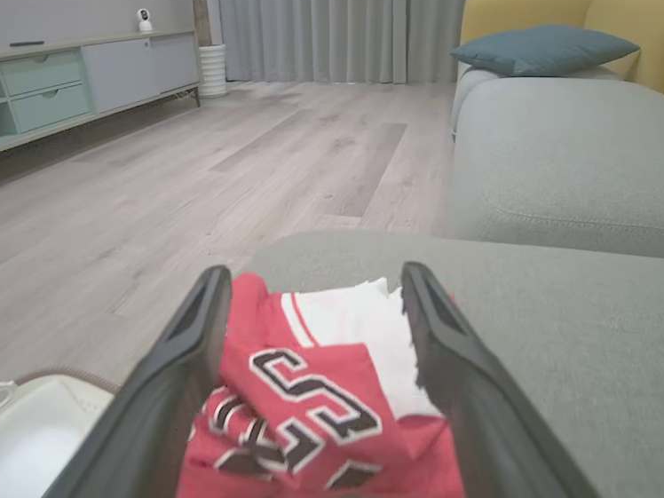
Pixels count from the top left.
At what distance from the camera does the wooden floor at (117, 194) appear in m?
1.59 meters

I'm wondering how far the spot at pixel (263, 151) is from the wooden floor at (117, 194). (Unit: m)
0.70 meters

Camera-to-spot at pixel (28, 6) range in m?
2.04 meters

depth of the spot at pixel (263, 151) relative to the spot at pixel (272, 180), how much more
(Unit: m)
0.34 meters

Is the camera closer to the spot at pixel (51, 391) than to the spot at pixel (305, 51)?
Yes

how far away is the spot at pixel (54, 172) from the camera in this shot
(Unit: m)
1.85 meters

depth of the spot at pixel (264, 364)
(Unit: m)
0.22 meters

